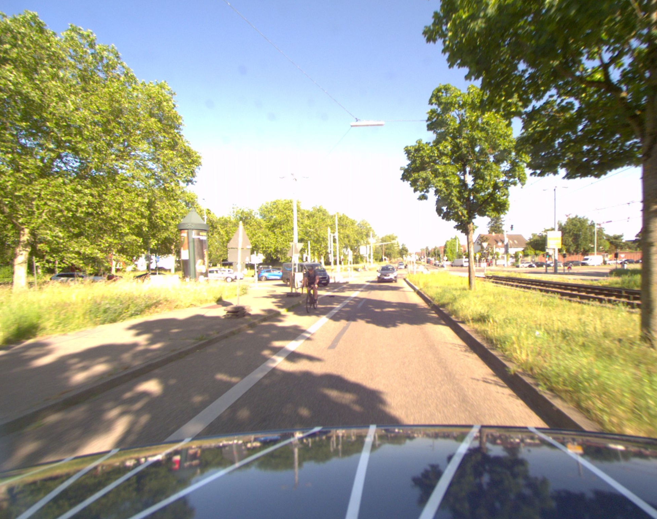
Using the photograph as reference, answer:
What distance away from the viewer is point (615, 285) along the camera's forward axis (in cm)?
1467

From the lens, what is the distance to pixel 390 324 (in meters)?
8.37

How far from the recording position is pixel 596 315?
6.49 meters

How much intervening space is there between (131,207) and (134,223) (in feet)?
3.47

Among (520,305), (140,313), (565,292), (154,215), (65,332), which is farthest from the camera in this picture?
(154,215)

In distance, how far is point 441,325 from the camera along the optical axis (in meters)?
7.90

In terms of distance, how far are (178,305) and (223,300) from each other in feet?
11.0

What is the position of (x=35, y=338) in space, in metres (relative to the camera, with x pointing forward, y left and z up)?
(7.89, 6.39, -1.79)

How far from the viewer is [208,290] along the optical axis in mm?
15142

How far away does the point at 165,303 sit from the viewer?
1136cm

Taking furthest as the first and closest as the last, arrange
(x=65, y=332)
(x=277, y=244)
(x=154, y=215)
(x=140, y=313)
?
1. (x=277, y=244)
2. (x=154, y=215)
3. (x=140, y=313)
4. (x=65, y=332)

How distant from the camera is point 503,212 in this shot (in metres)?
13.8

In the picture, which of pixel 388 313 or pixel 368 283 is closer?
pixel 388 313

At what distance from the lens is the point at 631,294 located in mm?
12475

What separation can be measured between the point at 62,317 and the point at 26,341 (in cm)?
125

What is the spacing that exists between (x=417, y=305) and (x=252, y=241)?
5657 centimetres

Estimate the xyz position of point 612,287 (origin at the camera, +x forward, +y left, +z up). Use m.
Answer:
(14.71, -15.63, -1.51)

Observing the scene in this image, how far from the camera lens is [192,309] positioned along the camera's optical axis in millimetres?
12520

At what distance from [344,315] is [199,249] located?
536 inches

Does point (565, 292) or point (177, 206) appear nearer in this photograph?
point (565, 292)

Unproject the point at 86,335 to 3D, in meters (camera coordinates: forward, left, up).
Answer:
(8.45, 5.77, -1.88)

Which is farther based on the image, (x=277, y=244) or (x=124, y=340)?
(x=277, y=244)

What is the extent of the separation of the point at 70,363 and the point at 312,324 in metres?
5.18
